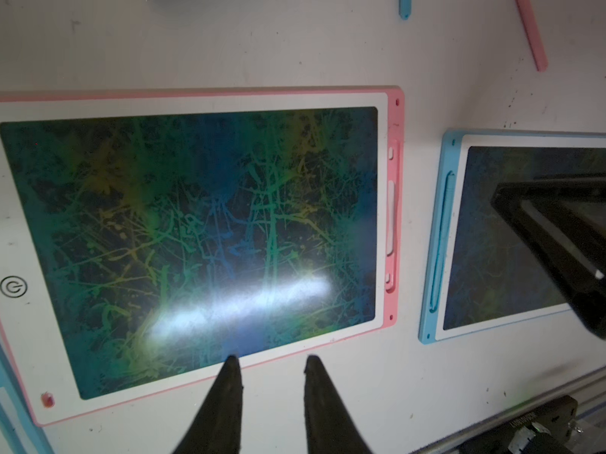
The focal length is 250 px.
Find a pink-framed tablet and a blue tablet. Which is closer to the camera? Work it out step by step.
Pink-framed tablet: pixel (180, 227), depth: about 17.0 cm
Blue tablet: pixel (488, 287), depth: about 26.4 cm
Comparison: 17.0 < 26.4
Closer: pink-framed tablet
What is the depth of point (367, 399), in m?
0.250
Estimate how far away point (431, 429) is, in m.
0.287
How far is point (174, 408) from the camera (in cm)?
19.5
